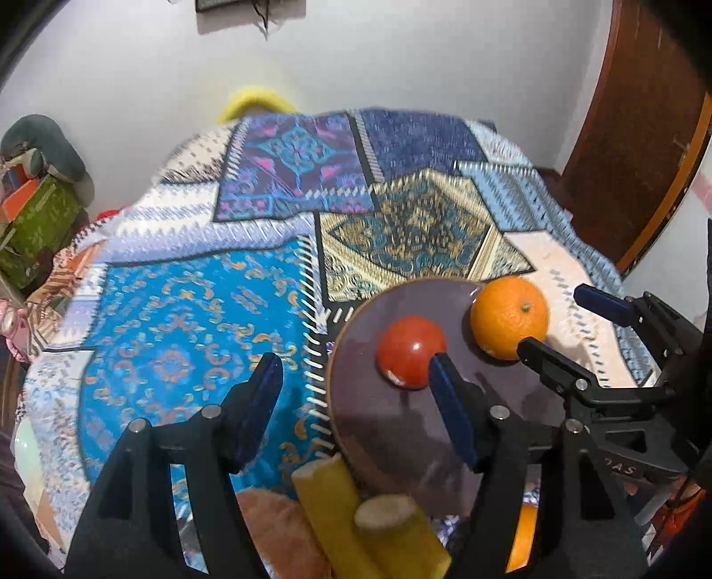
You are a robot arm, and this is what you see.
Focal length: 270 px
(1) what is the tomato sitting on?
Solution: the tomato is sitting on a round plate.
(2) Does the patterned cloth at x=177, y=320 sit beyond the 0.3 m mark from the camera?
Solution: no
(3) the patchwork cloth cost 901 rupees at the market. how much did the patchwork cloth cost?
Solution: the patchwork cloth cost 901 rupees.
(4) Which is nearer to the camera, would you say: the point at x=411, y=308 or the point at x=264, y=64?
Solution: the point at x=411, y=308
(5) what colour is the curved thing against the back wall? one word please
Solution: yellow
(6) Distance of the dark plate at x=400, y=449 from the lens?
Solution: 0.155 m
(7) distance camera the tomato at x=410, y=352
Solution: 0.160 m
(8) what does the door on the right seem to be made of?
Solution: the door looks like it's made of wood.
